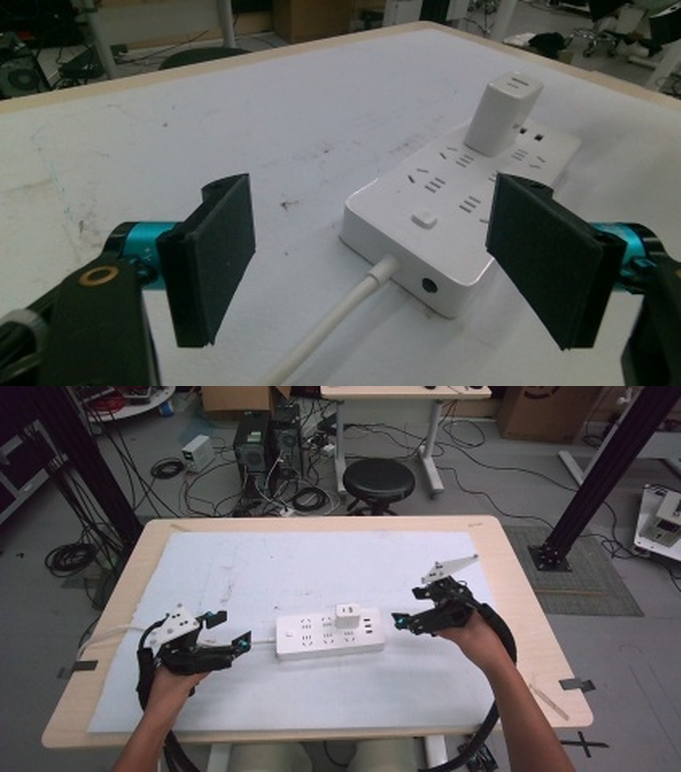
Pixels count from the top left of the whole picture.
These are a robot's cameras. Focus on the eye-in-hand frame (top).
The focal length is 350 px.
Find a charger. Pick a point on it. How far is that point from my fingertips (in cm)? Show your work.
Where the fingertips would meet: at (370, 216), depth ≈ 11.4 cm
Charger: at (501, 113), depth ≈ 24.3 cm
Forward = object depth - fingertip depth = 24.3 - 11.4 = 12.9 cm
Right of the fingertips ≈ 10.3 cm
Down from the fingertips ≈ -6.3 cm
Straight-line distance = √(forward² + right² + down²) = √(12.9² + 10.3² + (-6.3)²) = 17.7 cm
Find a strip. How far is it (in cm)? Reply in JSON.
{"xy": [450, 211], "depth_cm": 21.0}
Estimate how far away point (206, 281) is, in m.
0.074
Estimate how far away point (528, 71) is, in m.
0.507
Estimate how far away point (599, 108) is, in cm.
42.2
